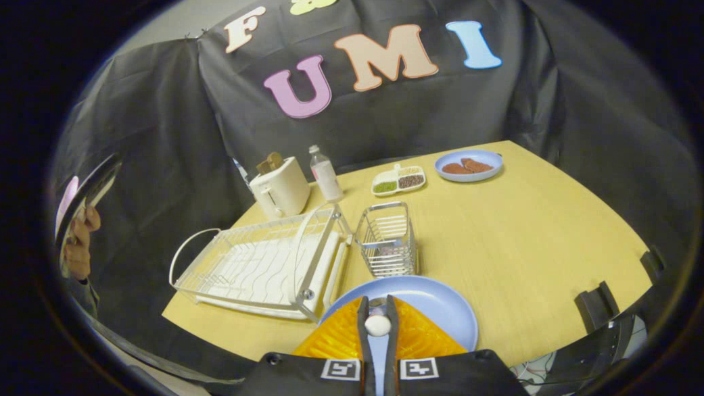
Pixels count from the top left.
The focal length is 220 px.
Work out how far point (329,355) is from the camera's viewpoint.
Around 71 millimetres.

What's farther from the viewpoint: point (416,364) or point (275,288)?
point (275,288)

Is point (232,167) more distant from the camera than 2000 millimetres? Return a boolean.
False

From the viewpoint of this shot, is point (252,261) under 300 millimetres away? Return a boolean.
False

